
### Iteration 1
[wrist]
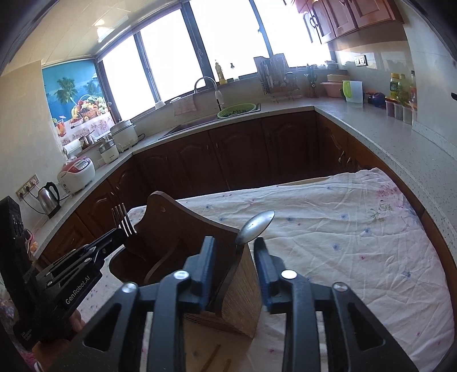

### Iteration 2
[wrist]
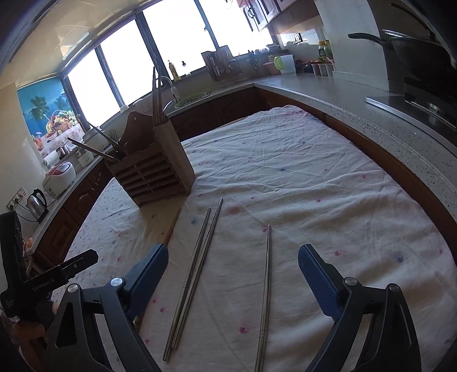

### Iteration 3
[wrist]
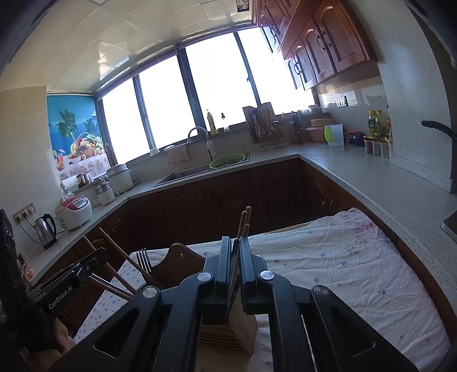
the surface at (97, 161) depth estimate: 1.70 m
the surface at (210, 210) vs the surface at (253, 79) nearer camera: The surface at (210, 210)
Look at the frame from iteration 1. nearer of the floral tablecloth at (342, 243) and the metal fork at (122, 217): The metal fork
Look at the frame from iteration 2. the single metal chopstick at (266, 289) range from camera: 0.15 m
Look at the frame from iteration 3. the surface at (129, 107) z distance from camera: 1.74 m
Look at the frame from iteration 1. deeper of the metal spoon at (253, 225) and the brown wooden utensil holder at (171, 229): The brown wooden utensil holder
